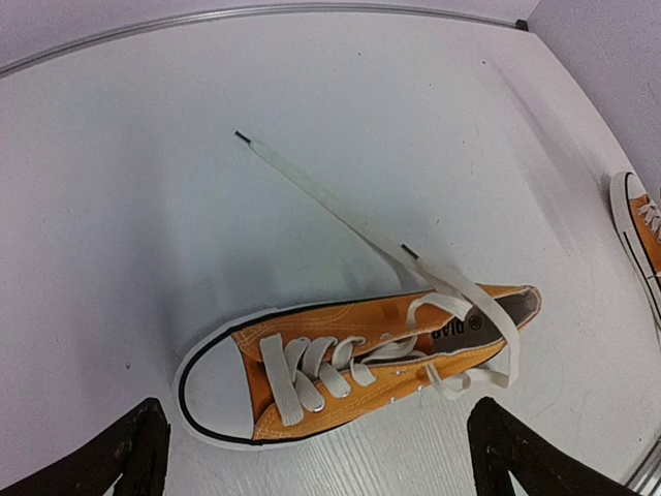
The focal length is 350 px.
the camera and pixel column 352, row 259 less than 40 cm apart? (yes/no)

yes

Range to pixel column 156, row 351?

Its depth is about 22.1 cm.

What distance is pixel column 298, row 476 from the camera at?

About 20.6 cm from the camera.

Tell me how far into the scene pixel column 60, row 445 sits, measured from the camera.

Close to 17.6 cm.

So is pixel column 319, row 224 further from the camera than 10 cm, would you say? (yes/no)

yes

